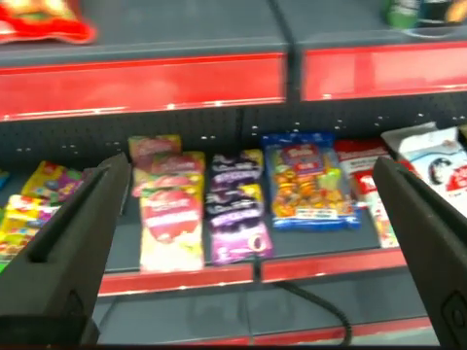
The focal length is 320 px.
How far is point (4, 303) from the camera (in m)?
0.07
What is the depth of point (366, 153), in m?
0.71
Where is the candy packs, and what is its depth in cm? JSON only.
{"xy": [239, 203], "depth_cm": 63.5}
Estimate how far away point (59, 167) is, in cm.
70.4
